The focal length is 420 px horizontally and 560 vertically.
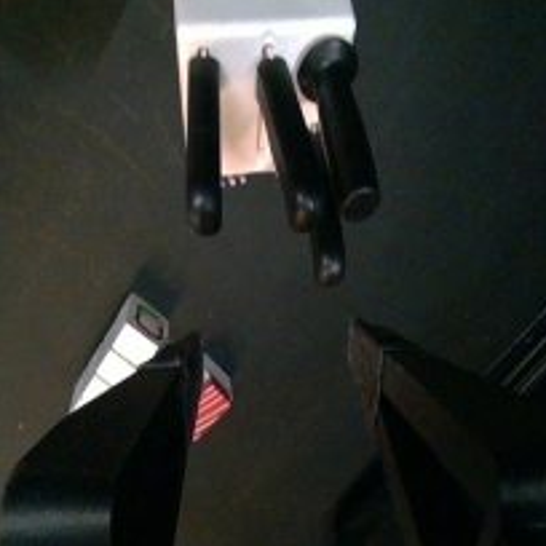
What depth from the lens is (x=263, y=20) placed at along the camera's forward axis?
0.154 metres

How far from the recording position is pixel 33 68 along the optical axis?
0.242 meters

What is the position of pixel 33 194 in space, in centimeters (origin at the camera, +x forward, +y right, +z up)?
(26.8, -15.6, 3.9)

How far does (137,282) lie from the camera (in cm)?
30.6

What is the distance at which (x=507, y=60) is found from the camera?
0.304 metres

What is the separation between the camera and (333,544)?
0.475 metres

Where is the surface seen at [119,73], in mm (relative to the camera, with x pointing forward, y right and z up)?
(252, -93, 90)

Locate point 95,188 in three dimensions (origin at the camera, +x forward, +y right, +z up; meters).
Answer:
(0.276, -0.118, 0.042)

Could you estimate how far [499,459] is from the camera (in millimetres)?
73

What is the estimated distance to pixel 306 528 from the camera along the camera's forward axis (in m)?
0.460

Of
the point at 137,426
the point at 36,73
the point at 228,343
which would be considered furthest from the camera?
the point at 228,343

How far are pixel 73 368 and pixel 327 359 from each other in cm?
21.2

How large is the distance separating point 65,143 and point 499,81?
299 mm

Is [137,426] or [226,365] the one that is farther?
[226,365]

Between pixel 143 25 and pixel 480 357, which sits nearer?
pixel 143 25

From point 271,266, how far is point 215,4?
18.8 centimetres

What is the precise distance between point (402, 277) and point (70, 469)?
32.1cm

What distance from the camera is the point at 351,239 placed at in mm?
336

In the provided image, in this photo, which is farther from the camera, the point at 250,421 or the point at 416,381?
the point at 250,421

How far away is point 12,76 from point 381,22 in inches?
9.01

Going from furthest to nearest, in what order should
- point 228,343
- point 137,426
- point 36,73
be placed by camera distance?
point 228,343, point 36,73, point 137,426

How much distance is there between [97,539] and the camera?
0.068 meters

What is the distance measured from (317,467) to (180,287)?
21.1 centimetres
